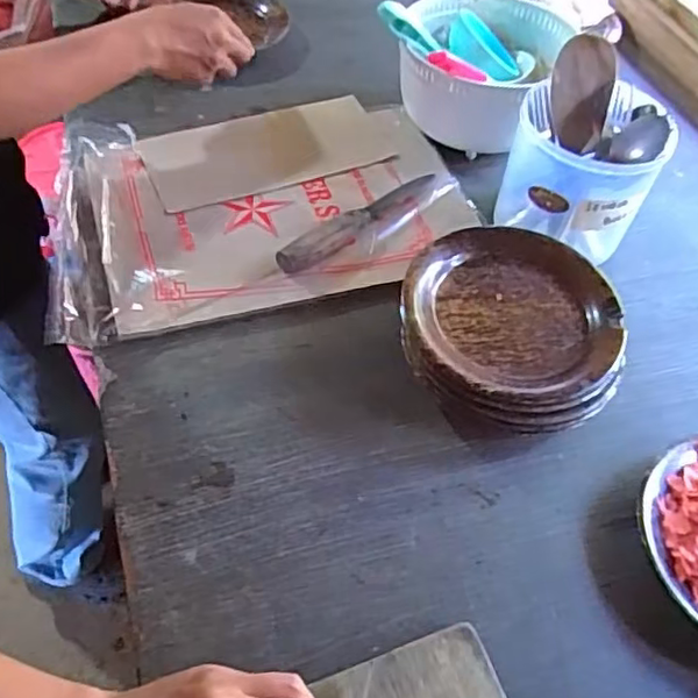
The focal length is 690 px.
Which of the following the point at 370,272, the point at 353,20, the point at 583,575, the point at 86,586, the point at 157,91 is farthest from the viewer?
the point at 86,586

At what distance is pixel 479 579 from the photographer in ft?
1.693

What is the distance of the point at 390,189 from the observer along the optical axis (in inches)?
30.27

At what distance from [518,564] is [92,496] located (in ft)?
3.923

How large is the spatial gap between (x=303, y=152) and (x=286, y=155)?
0.74 inches

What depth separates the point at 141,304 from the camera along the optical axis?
24.69 inches

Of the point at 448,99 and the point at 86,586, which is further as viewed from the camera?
the point at 86,586

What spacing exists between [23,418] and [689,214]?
908 millimetres

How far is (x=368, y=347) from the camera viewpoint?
633 mm

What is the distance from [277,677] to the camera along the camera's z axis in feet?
1.346

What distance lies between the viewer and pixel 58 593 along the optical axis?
4.464 ft

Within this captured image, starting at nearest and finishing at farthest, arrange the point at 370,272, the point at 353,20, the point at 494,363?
1. the point at 494,363
2. the point at 370,272
3. the point at 353,20

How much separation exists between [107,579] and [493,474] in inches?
42.54

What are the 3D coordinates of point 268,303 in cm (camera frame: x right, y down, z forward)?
(-7.6, -4.3, 65.5)

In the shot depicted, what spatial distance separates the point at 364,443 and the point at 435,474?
63 millimetres

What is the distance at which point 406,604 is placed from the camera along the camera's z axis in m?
0.502

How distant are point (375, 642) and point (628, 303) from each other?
41.1cm

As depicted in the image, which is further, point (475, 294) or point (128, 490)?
point (475, 294)

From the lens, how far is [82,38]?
2.203ft

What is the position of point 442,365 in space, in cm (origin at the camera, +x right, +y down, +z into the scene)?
(7.5, 1.4, 55.5)

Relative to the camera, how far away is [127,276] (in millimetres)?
650

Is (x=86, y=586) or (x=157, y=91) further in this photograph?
(x=86, y=586)

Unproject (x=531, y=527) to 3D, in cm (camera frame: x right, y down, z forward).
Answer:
(14.2, 14.0, 54.3)
